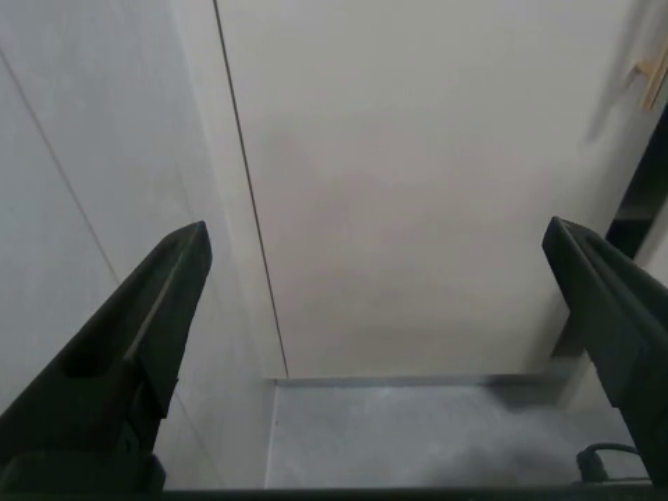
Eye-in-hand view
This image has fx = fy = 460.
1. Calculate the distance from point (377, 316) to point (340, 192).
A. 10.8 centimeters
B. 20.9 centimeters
B
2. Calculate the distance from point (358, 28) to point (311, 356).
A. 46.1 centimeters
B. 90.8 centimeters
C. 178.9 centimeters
A
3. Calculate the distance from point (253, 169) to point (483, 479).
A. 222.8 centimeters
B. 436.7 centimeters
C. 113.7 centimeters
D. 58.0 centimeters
D
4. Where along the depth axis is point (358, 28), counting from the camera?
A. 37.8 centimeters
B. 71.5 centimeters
A
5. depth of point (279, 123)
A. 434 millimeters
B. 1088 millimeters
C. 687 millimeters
A
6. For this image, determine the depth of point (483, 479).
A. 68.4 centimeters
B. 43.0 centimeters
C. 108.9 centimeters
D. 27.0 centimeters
A
